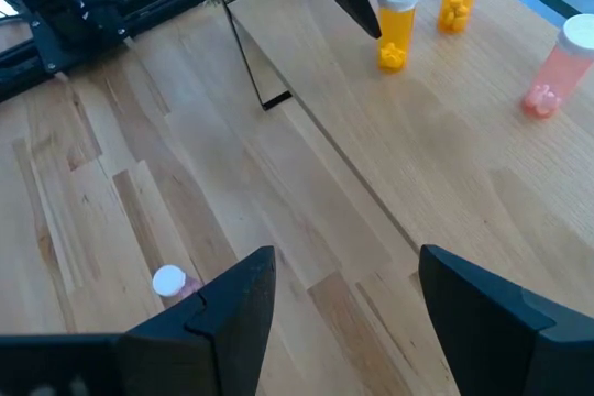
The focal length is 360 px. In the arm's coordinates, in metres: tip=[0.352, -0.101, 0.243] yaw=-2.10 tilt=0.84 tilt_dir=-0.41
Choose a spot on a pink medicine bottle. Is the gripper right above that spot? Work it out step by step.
Pink medicine bottle: pixel (587, 37)
Going straight down, the gripper lands at: (365, 341)
Gap right in the image ≈ 0.127 m
Gap up in the image ≈ 0.129 m
Image right, in the arm's axes = (cos(yaw), sin(yaw)) = (cos(-2.10), sin(-2.10)) = (-0.505, -0.863)
Image up, in the arm's axes = (-sin(yaw), cos(yaw)) = (0.863, -0.505)
Move = gap right × image right + gap up × image up = 0.127 × (-0.505, -0.863) + 0.129 × (0.863, -0.505) = (0.047, -0.175) m
New position = tip + move = (0.352, -0.101) + (0.047, -0.175) = (0.399, -0.276) m
Distance to move = √(0.047² + (-0.175)²) = 0.181 m
Lined up (within 0.02 m)? 0.181 ≥ 0.02, so no
